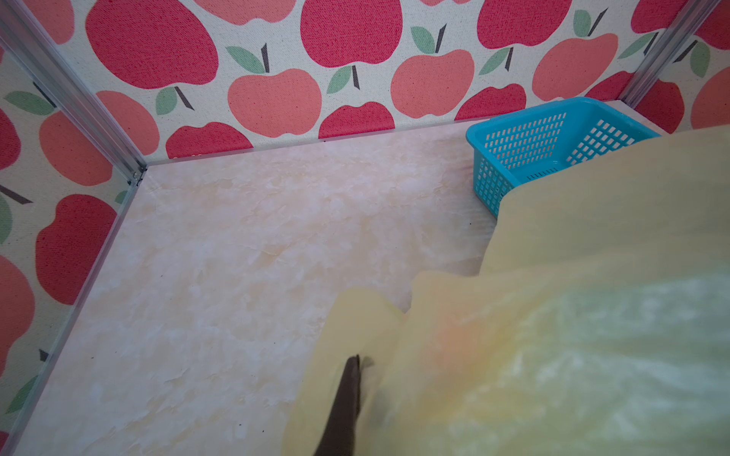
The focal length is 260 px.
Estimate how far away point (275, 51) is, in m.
0.470
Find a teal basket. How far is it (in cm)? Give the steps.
Location: (530, 143)
Endpoints: (474, 176), (611, 108)
Apparent size = sqrt((611 - 474)^2 + (176 - 108)^2) = 153 px
Real size ≈ 25.3 cm
Distance = focal length * real size / apparent size = 260 * 25.3 / 153 = 43.0 cm
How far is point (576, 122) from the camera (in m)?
0.462
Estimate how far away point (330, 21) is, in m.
0.453
